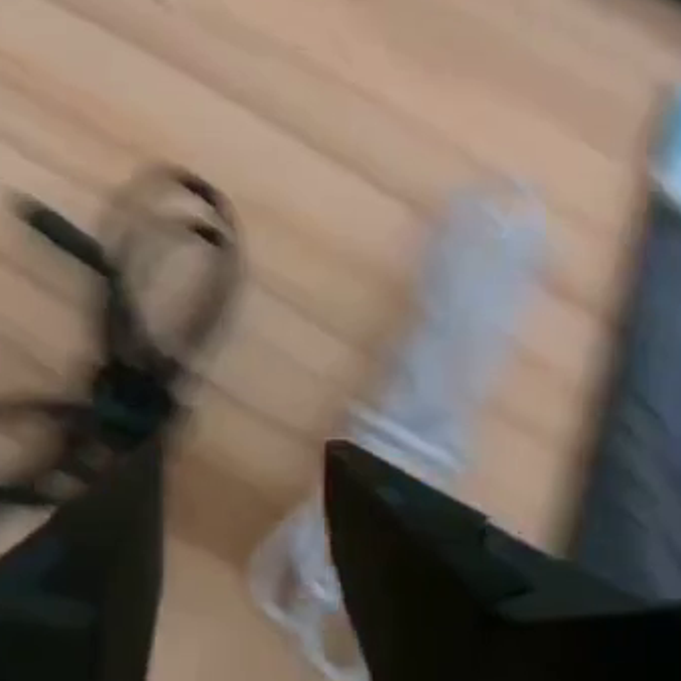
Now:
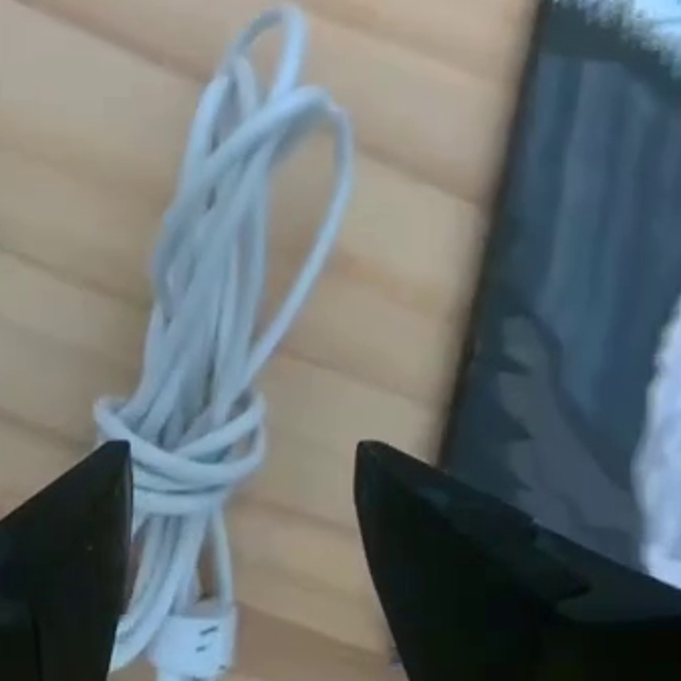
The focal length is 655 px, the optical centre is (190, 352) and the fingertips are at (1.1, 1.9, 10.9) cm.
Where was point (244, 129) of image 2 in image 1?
[485, 249]
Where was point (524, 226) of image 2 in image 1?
[649, 348]
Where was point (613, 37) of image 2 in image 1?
out of view
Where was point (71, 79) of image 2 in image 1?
[340, 199]
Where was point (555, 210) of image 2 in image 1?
[669, 341]
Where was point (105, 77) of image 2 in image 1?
[363, 203]
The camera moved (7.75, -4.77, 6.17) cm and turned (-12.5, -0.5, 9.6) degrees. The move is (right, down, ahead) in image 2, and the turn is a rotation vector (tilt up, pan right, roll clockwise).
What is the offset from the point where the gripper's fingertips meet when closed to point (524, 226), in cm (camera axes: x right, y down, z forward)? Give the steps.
Same point in image 1: (649, 348)
Lens distortion: small
Corrected for the turn = (649, 348) rotated by (12.5, 0.5, -9.6) degrees = (656, 121)
Parallax in x = 656 - 524 = 132 px
Pixels from centre = 656 - 190 = 466 px
Depth = (focal length × move right - pixels from centre × move ahead) / parallax = (655 × 7.75 - 466 × 6.17) / 132 = (5076.25 - 2875.22) / 132 = 2201.03 / 132 = 16.7 cm
Right of the camera = (x - centre x) × depth / focal length = (524 - 190) × 16.7 / 655 = 8.5 cm
Down from the camera = (y - centre y) × depth / focal length = (226 - 352) × 16.7 / 655 = -3.2 cm
Offset = (right, down, depth) - fingertips = (8.5, -3.2, 16.7) - (1.1, 1.9, 10.9) = (7.4, -5.1, 5.8) cm
Would the fingertips close on that exact spot? no
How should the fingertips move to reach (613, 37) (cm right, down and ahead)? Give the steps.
Same point in image 1: out of view, so can't triangulate
Depth ≈ 16.0 cm
Right of the camera ≈ 10.5 cm
Down from the camera ≈ -7.8 cm
Offset = (right, down, depth) - fingertips = (10.5, -7.8, 16.0) - (1.1, 1.9, 10.9) = (9.4, -9.7, 5.1) cm
Would the fingertips close on that exact spot? no
